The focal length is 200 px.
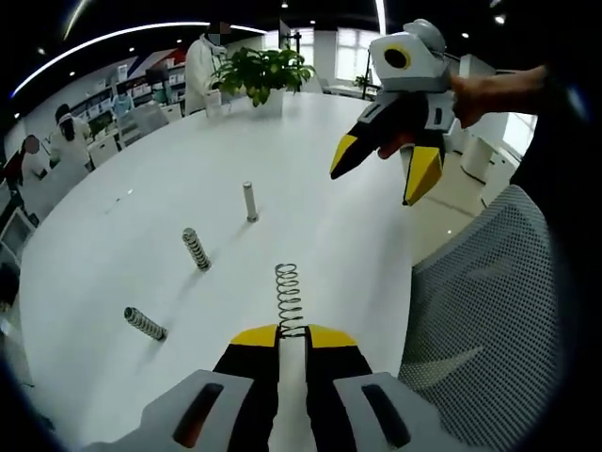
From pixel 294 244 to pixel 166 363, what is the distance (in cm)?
20.3

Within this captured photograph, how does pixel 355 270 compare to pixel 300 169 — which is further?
pixel 300 169

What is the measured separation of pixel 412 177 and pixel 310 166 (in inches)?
11.58

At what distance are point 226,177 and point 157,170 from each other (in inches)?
9.38

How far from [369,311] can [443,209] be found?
209.7 cm

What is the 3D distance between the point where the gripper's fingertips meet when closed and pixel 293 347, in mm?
62

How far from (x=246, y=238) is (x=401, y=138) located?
22.5 cm

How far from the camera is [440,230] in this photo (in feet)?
4.747

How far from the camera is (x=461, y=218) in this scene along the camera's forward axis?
155.9cm

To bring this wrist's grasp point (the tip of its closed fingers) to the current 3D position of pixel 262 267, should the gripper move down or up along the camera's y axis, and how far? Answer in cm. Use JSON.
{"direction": "up", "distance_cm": 2.2}

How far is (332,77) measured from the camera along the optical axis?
3.914 metres

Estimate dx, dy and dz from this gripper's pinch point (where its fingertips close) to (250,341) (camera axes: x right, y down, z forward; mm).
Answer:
(-25, -9, -33)

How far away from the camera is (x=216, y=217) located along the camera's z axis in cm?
27.9

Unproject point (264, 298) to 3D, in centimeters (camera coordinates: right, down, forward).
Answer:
(-3.2, 6.4, 19.4)

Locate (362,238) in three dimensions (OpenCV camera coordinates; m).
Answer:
(0.088, 0.005, 0.253)

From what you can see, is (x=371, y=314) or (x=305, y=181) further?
(x=305, y=181)

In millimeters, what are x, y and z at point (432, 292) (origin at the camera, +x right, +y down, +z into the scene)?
(156, 66, 183)

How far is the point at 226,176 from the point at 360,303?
1.069 ft

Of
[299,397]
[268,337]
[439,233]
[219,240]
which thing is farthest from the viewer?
[439,233]

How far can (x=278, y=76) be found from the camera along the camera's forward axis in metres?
0.571

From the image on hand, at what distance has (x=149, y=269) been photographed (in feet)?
0.685

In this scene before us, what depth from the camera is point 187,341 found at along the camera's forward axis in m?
0.155

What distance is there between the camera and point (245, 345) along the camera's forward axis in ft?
0.257

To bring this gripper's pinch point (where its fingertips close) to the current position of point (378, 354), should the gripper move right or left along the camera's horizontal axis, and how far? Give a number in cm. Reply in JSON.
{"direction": "right", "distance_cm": 7.4}

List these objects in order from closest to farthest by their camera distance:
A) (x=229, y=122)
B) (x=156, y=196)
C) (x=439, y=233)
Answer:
(x=156, y=196)
(x=229, y=122)
(x=439, y=233)

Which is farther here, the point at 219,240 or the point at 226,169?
the point at 226,169

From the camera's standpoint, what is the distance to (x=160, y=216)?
282 mm
